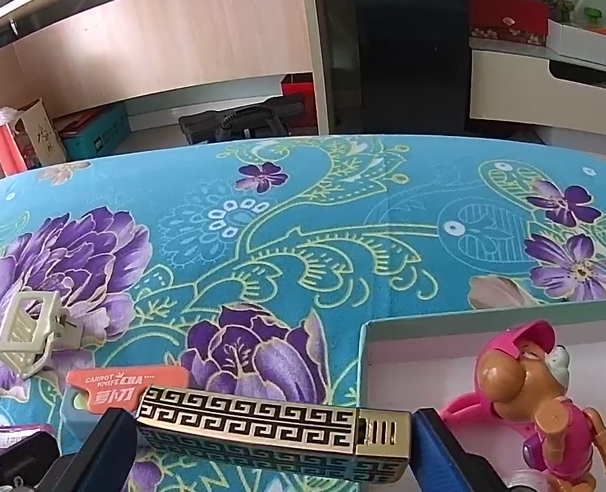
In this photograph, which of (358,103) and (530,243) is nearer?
(530,243)

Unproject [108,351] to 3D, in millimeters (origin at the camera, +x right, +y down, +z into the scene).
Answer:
(-114, 60, 218)

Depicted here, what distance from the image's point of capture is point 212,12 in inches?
47.07

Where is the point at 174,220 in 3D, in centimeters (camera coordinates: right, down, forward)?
(-9.9, -2.1, 31.0)

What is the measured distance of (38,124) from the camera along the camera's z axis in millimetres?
1181

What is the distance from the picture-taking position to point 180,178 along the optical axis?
0.36 meters

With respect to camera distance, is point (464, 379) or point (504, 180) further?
point (504, 180)

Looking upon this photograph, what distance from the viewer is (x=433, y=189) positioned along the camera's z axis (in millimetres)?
304

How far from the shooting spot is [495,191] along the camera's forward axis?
0.30m

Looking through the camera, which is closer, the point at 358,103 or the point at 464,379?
the point at 464,379

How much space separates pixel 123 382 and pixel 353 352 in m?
0.12

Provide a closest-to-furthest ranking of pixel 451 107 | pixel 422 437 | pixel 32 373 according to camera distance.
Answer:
pixel 422 437 < pixel 32 373 < pixel 451 107

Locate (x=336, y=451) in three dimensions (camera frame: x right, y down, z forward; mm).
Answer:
(10, 53, 99)

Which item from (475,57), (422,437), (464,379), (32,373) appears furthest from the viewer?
(475,57)

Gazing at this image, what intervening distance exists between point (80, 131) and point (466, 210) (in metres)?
1.48

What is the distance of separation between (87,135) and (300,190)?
139.9 cm

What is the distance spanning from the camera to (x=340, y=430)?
0.340 feet

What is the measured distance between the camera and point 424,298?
230 mm

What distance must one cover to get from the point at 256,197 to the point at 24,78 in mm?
1606

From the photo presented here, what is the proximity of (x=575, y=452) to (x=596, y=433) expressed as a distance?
1.0 cm

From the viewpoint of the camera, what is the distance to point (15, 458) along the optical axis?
112 mm

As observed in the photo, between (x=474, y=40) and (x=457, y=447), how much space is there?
135.7cm

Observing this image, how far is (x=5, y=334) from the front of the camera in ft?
0.65
